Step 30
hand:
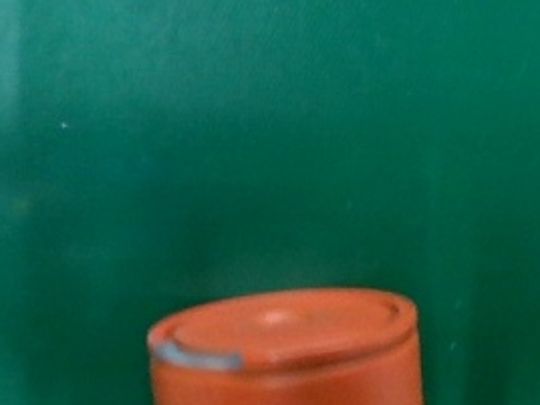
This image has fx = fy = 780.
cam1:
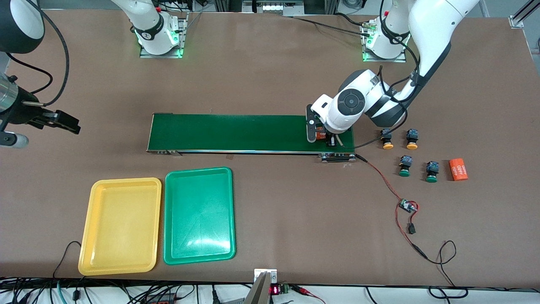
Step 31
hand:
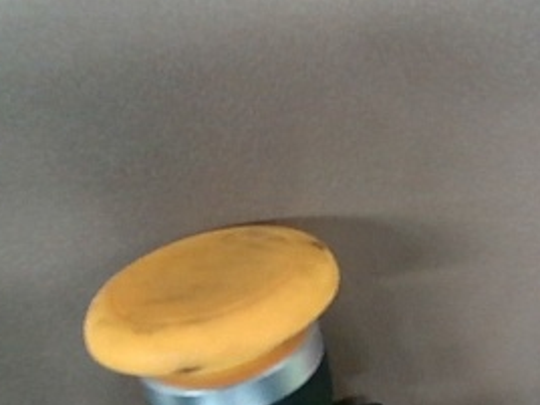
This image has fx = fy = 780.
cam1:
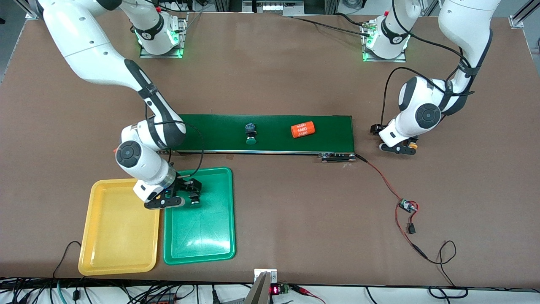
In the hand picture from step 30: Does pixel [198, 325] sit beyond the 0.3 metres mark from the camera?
No

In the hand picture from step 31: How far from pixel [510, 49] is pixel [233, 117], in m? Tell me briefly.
The Euclidean distance from pixel [233, 117] to pixel [510, 49] measures 0.047 metres.

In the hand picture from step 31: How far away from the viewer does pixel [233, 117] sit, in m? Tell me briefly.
From the lens, pixel [233, 117] is about 0.132 metres away.

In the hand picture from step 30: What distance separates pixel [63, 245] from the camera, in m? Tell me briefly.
Along the camera's viewing axis, pixel [63, 245] is 0.145 metres out.

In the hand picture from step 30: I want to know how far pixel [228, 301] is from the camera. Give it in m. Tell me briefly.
Pixel [228, 301] lies at roughly 0.144 metres from the camera.

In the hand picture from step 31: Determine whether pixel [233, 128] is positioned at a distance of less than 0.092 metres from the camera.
No

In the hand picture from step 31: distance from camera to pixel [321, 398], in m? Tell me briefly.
Measured from the camera, pixel [321, 398] is 0.124 metres away.

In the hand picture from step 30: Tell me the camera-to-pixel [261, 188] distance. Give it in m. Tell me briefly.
The distance from the camera to pixel [261, 188] is 0.145 metres.

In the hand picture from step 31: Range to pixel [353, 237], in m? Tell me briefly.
In camera coordinates, pixel [353, 237] has a depth of 0.137 metres.

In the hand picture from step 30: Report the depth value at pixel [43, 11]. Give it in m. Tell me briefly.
Pixel [43, 11] is at a depth of 0.141 metres.

